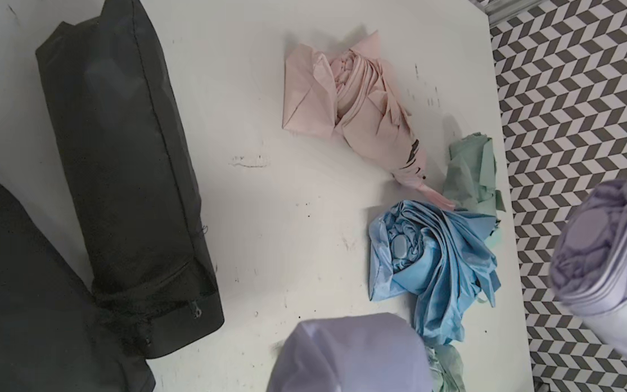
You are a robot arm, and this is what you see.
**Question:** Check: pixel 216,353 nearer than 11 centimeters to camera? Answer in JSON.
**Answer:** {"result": false}

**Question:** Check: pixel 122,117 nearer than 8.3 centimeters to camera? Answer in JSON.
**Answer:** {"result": false}

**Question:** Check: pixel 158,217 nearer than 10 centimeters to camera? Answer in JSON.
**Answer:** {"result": false}

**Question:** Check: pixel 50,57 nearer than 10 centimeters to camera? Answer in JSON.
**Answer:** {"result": false}

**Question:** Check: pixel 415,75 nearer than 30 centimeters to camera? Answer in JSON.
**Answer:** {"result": false}

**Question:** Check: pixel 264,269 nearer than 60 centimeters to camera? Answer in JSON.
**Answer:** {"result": true}

